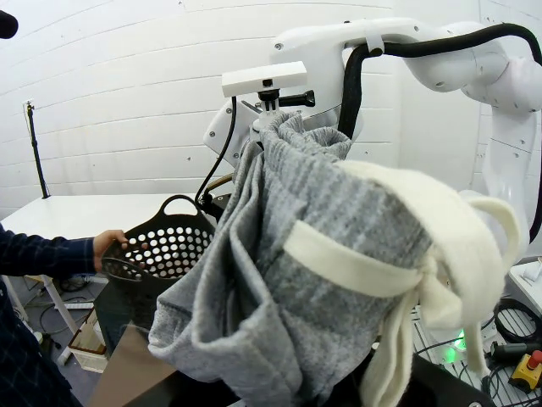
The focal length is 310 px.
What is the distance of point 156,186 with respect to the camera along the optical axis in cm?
167.3

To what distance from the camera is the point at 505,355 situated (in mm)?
528

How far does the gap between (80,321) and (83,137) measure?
111.8cm

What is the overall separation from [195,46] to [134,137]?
23.94 inches

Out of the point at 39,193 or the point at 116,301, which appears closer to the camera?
the point at 116,301

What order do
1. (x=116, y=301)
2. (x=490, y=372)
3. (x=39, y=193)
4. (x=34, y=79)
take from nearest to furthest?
(x=490, y=372) → (x=116, y=301) → (x=34, y=79) → (x=39, y=193)

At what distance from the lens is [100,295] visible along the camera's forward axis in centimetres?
109.6

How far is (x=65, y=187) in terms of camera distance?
1.719 metres

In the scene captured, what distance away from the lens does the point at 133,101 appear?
151.3 centimetres

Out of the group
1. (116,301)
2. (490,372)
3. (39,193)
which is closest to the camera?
(490,372)

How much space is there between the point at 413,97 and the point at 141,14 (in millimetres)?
1524

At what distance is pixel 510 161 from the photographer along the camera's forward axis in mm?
478

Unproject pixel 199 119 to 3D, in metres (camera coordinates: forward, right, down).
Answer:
(1.538, -0.372, -0.462)

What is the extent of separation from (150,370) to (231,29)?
1.500 metres

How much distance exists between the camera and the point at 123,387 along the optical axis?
0.451m

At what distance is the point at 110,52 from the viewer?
4.612ft

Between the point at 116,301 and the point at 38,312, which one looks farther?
the point at 38,312

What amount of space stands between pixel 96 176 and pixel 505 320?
209.1 cm

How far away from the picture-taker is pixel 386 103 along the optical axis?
1.450m

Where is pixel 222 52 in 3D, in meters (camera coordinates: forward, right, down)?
(1.421, -0.245, -0.787)

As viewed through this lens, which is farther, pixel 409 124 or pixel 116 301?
pixel 409 124

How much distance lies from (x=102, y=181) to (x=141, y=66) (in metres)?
0.729

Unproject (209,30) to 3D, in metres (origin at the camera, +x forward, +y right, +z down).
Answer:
(1.376, -0.312, -0.909)
